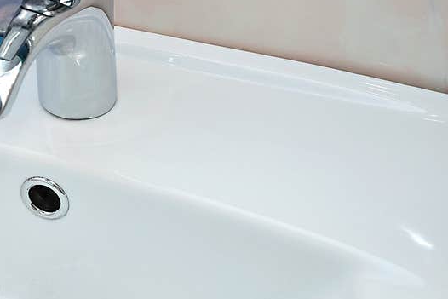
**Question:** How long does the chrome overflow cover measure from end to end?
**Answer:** 0.032m

